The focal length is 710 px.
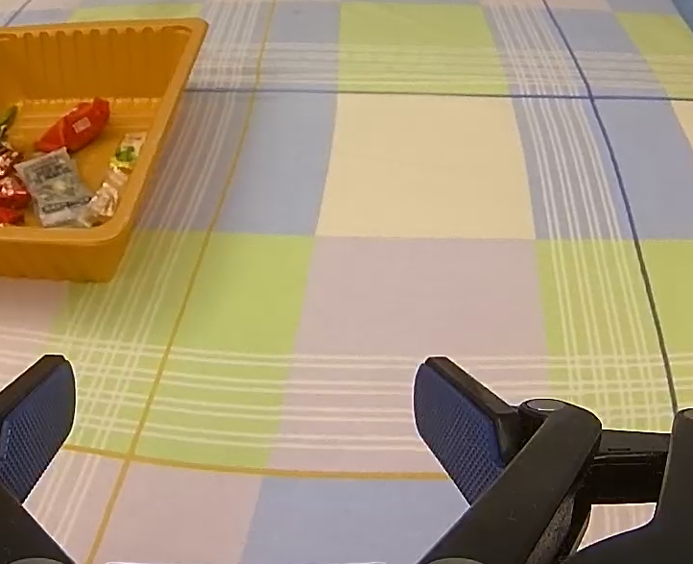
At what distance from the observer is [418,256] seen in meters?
0.46

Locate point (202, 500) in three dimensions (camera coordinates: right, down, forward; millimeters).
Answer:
(-69, 110, 344)

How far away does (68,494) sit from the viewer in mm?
342

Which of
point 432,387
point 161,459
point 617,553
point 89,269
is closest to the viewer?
point 617,553

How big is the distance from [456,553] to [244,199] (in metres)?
0.45

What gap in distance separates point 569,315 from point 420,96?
9.81 inches

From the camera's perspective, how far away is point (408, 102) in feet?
1.91

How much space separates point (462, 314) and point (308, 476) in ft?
0.45

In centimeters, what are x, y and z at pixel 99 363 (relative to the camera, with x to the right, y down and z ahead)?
(-14.2, 5.0, 40.1)

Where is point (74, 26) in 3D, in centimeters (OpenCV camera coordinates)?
(-23.2, -21.8, 56.0)

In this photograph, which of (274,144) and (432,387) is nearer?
(432,387)

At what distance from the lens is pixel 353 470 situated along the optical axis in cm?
35.7

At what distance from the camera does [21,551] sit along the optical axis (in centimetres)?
6.0

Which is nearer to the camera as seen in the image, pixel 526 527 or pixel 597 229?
pixel 526 527

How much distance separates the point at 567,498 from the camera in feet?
0.25

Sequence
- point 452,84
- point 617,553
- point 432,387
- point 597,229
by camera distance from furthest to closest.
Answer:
point 452,84
point 597,229
point 432,387
point 617,553

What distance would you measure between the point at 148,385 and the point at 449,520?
17.9 cm

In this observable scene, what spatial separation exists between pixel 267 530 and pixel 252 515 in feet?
0.04

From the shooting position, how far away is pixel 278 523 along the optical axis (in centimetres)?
33.6

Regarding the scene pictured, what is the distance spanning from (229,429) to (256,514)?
53 millimetres

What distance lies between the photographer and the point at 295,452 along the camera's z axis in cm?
36.5

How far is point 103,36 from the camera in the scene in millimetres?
557

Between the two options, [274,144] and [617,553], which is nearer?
[617,553]
